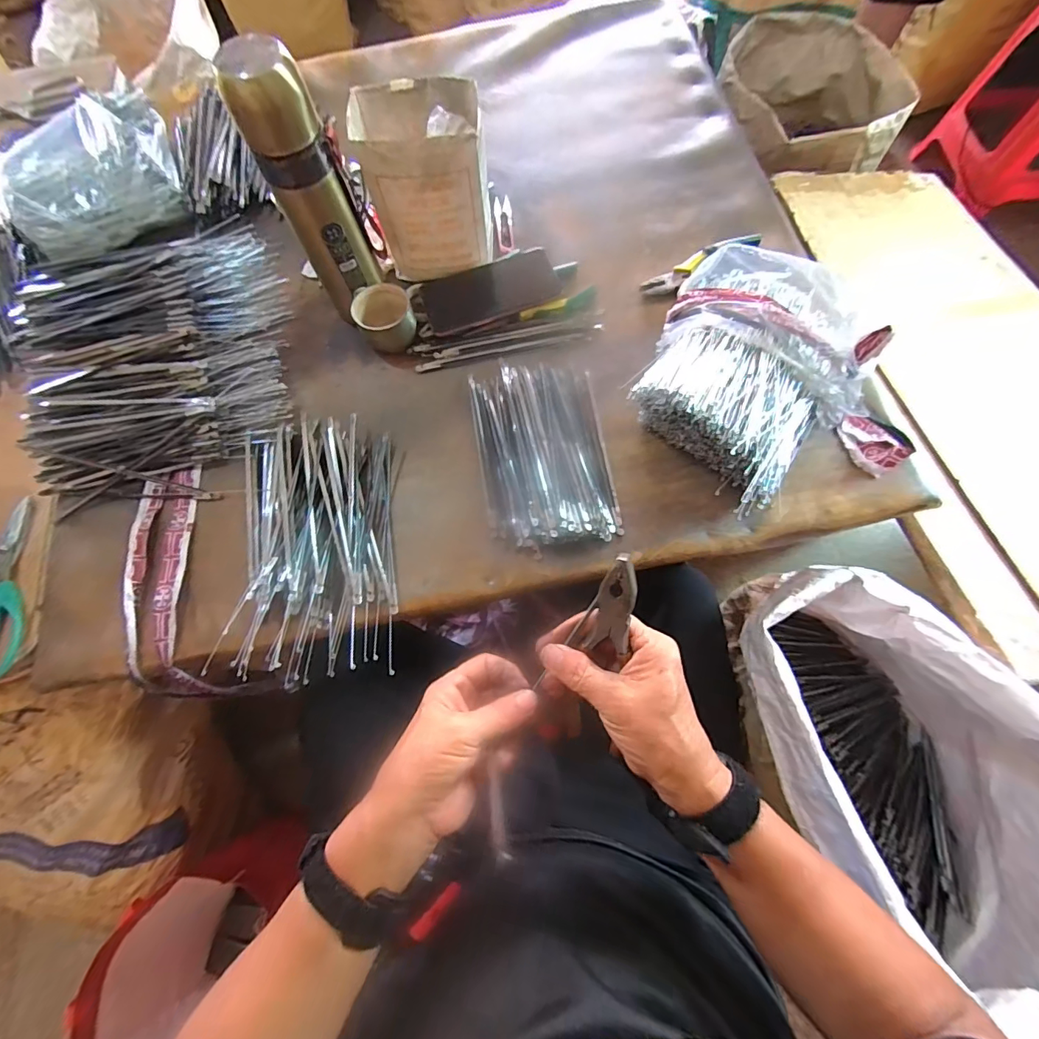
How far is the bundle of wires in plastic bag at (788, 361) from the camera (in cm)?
44.8
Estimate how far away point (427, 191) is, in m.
0.443
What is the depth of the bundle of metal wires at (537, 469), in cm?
46.3
